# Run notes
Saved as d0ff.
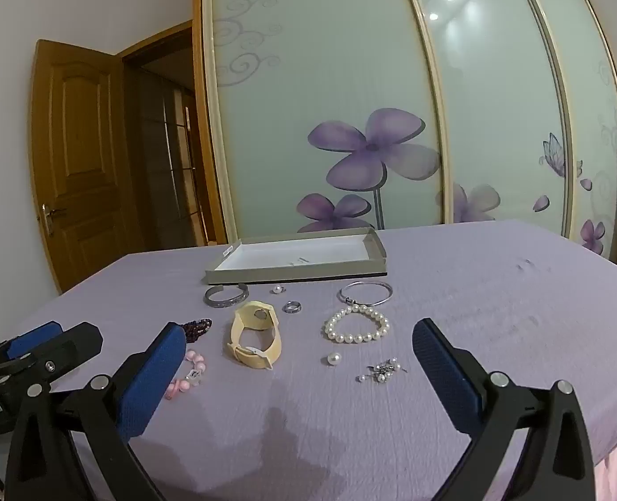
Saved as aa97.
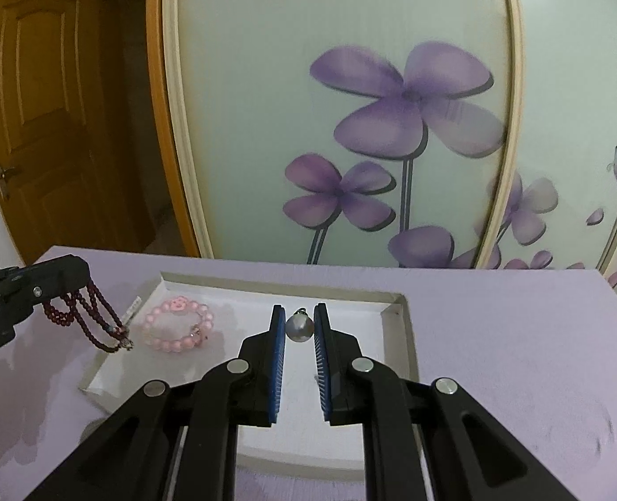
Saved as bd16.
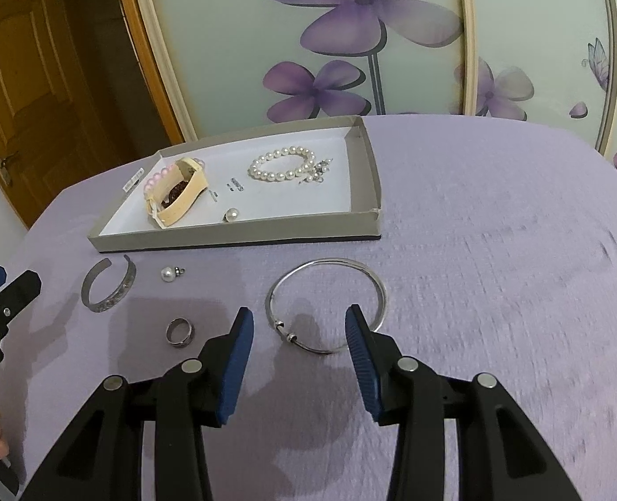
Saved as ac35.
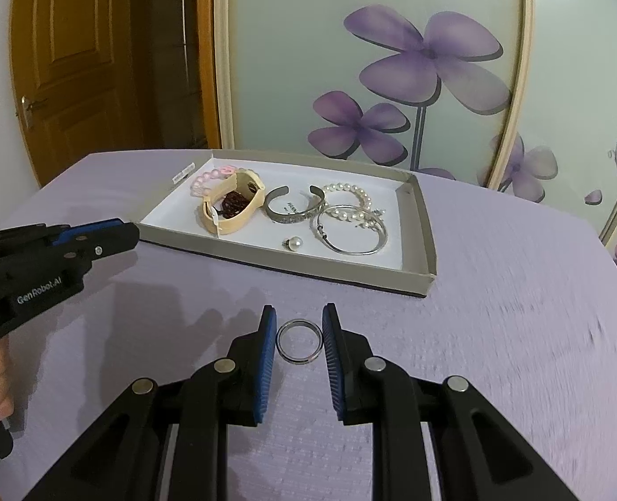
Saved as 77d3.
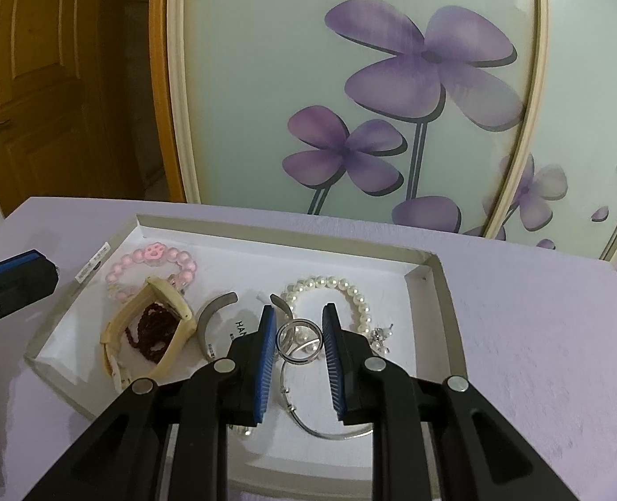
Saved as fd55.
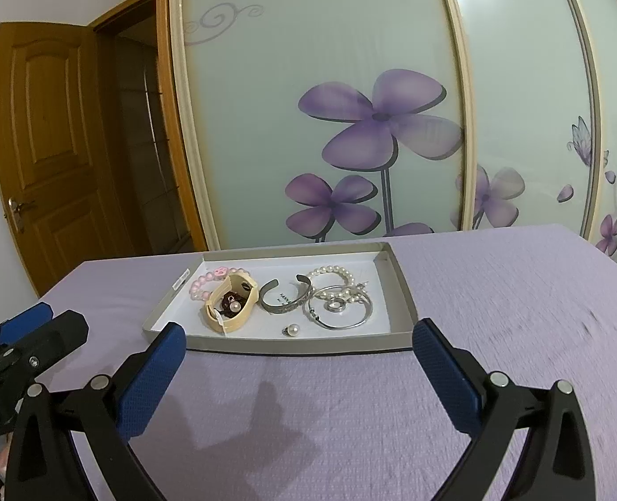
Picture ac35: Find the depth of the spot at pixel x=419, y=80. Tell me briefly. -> The spot at pixel x=419, y=80 is at a depth of 55.6cm.
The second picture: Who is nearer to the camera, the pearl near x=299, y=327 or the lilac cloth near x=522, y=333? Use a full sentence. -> The nearer to the camera, of the pearl near x=299, y=327 and the lilac cloth near x=522, y=333, is the pearl.
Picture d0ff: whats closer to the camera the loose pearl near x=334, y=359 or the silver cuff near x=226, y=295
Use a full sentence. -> In the depth comparison of the loose pearl near x=334, y=359 and the silver cuff near x=226, y=295, the closer one is the loose pearl.
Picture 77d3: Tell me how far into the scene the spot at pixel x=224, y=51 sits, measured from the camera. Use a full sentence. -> The spot at pixel x=224, y=51 appears at a camera distance of 44.1cm.
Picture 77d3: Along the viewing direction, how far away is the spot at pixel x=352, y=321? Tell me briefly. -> The depth of the spot at pixel x=352, y=321 is 19.5cm.
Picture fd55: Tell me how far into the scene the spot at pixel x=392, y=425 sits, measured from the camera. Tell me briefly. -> The depth of the spot at pixel x=392, y=425 is 17.0cm.
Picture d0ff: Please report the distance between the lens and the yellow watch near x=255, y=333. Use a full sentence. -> The distance from the camera to the yellow watch near x=255, y=333 is 29.8cm.
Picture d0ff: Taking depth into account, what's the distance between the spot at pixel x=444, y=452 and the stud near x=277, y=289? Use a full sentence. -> Measured in 3D, the distance from the spot at pixel x=444, y=452 to the stud near x=277, y=289 is 30.4cm.
